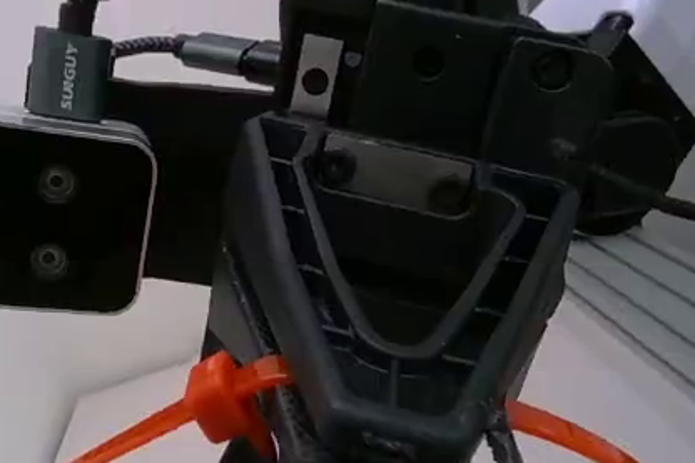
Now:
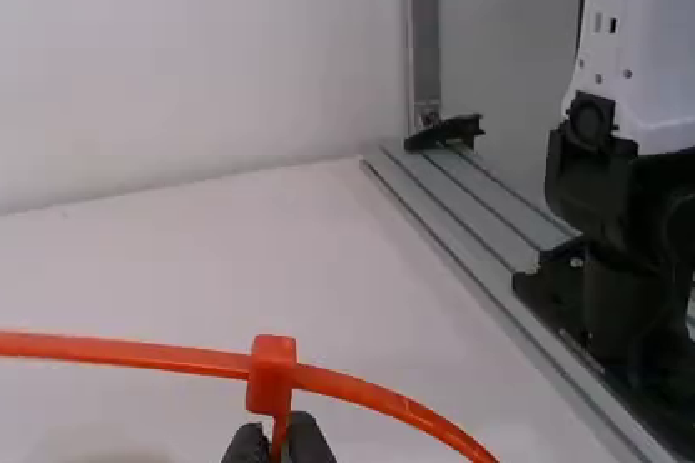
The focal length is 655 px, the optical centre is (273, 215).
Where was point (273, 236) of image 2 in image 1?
hidden
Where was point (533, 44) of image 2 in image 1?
hidden
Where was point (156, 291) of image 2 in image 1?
hidden
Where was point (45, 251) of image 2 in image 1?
hidden
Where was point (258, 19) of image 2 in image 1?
hidden
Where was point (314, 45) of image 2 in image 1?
hidden
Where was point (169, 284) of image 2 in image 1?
hidden
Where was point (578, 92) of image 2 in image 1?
moved
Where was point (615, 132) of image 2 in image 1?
moved
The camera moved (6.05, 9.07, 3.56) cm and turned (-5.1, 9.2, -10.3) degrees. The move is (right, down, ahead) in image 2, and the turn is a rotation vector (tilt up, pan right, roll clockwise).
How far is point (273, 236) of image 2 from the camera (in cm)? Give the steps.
Match in image 1: hidden, so can't triangulate
Estimated depth ~ 73.7 cm
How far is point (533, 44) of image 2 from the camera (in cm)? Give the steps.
Match in image 1: hidden, so can't triangulate
Estimated depth ~ 87.7 cm
